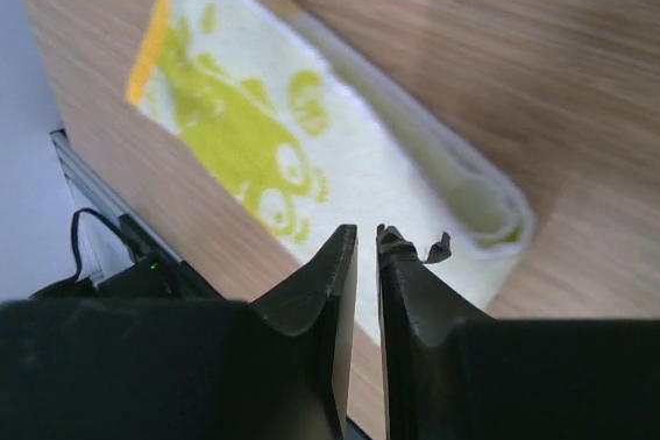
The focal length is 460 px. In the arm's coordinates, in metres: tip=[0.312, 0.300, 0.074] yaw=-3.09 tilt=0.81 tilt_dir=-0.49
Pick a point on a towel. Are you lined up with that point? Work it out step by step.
Towel: pixel (311, 137)
Where the gripper would land, going straight down: (436, 188)
Gap right in the image ≈ -0.073 m
Gap up in the image ≈ 0.000 m
Image right, in the arm's axes = (cos(yaw), sin(yaw)) = (cos(-3.09), sin(-3.09)) = (-0.999, -0.052)
Image up, in the arm's axes = (-sin(yaw), cos(yaw)) = (0.052, -0.999)
Move = gap right × image right + gap up × image up = -0.073 × (-0.999, -0.052) + 0.000 × (0.052, -0.999) = (0.073, 0.004) m
Goal = tip + move = (0.312, 0.300) + (0.073, 0.004) = (0.385, 0.304) m
Distance to move = √(0.073² + 0.004²) = 0.073 m
Lined up (within 0.02 m)? 0.073 ≥ 0.02, so no
